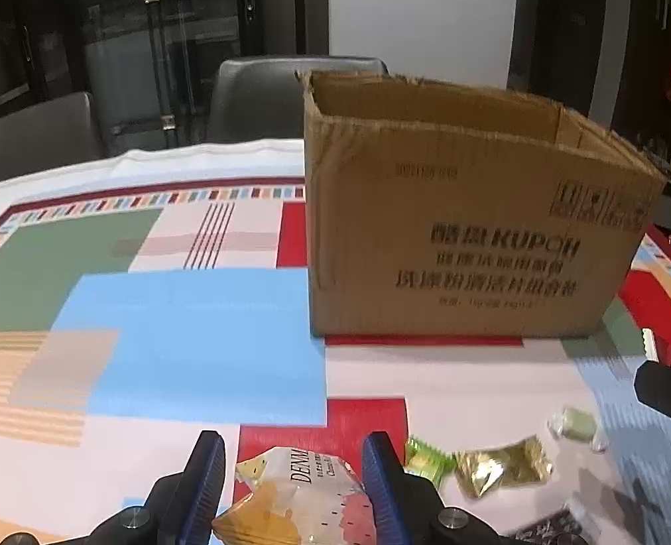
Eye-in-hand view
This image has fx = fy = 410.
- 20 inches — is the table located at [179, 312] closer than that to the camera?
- Yep
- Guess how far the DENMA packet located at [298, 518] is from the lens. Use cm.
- 8.3 centimeters
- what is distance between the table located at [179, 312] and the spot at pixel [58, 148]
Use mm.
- 597 millimeters
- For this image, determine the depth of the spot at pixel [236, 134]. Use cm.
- 81.5 centimeters
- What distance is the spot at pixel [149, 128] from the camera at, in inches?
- 54.4 inches
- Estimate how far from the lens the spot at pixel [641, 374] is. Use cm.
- 13.9 centimeters
